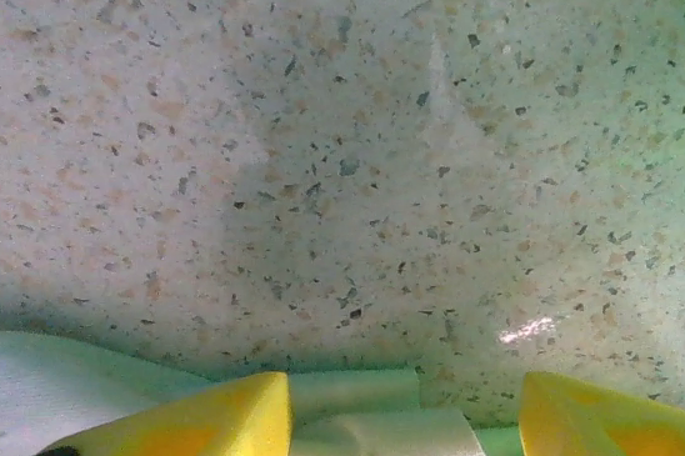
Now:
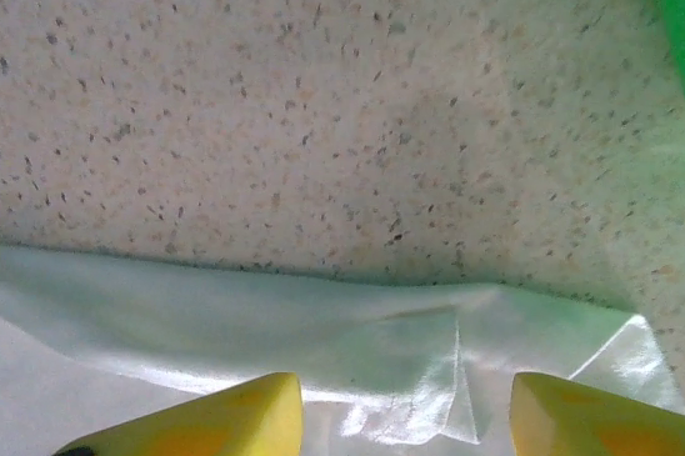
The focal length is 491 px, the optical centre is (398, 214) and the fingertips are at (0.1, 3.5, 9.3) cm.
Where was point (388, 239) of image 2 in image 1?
[341, 318]
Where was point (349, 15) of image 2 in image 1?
out of view
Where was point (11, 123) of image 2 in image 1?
out of view
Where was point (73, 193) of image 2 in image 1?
out of view
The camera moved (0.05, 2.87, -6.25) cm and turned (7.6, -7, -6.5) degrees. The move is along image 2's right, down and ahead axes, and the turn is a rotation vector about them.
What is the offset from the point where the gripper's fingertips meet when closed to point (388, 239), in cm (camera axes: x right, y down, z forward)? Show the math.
Match in image 1: (341, 318)
Lens distortion: small
With the camera's turn undone = (341, 318) rotated by (-7.6, 7, 6.5) degrees = (385, 383)
Shift in y = 383 - 239 = 144 px
Pixels from centre = 383 - 214 = 169 px
Depth = (focal length * move down - pixels from centre * move ahead) / shift = (491 * 2.87 - 169 * (-6.25)) / 144 = (1409.17 - (-1056.25)) / 144 = 2465.42 / 144 = 17.1 cm
Right of the camera = (x - centre x) * depth / focal length = (388 - 398) * 17.1 / 491 = -0.3 cm
Down from the camera = (y - centre y) * depth / focal length = (239 - 214) * 17.1 / 491 = 0.9 cm
From the fingertips = (right, down, depth) - fingertips = (-0.3, 0.9, 17.1) - (0.1, 3.5, 9.3) = (-0.4, -2.6, 7.8) cm
Would closing now pinch that exact spot? no
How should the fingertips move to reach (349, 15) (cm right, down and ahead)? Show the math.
Match in image 1: out of view, so can't triangulate
Depth by eye ~ 15.8 cm
Right of the camera = (x - centre x) * depth / focal length = (349 - 398) * 15.8 / 491 = -1.6 cm
Down from the camera = (y - centre y) * depth / focal length = (15 - 214) * 15.8 / 491 = -6.4 cm
From the fingertips = (right, down, depth) - fingertips = (-1.6, -6.4, 15.8) - (0.1, 3.5, 9.3) = (-1.7, -9.9, 6.5) cm
Would closing now pinch that exact spot? no
